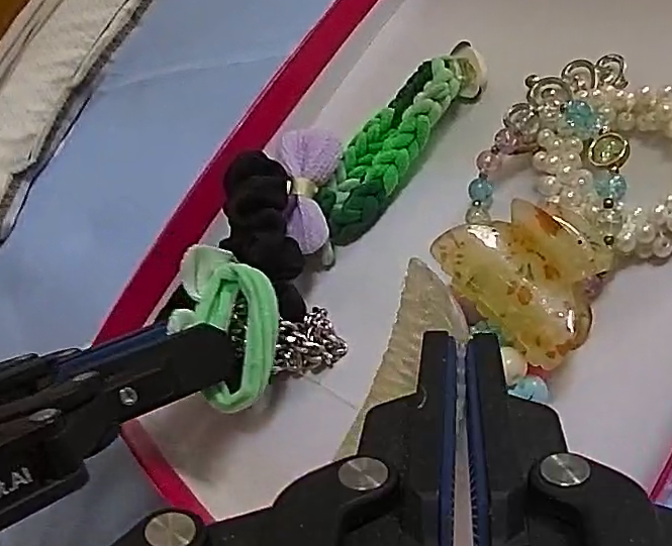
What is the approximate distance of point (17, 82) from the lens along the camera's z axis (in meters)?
0.516

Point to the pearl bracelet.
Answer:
[671,164]

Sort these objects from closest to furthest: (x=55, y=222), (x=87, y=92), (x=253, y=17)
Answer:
(x=253, y=17), (x=55, y=222), (x=87, y=92)

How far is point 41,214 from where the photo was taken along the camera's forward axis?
0.453m

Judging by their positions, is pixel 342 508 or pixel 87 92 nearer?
pixel 342 508

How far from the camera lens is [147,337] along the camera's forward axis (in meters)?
0.196

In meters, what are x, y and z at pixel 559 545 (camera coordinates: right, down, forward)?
(0.027, 0.036, 0.071)

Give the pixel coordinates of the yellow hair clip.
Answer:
(518, 264)

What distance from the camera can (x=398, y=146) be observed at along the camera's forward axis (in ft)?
0.707

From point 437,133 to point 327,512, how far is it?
174 millimetres

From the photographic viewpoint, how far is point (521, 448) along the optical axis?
88mm

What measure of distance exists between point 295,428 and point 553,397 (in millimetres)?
87

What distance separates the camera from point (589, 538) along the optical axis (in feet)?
0.217

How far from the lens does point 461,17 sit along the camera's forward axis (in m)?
0.251

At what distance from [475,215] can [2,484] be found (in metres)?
0.155

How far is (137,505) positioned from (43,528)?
0.083m

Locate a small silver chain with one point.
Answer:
[310, 338]

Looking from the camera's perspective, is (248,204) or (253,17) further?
(253,17)

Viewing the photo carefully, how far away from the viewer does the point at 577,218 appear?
154 mm

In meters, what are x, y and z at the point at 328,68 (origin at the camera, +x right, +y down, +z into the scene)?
(-0.005, -0.094, 0.276)
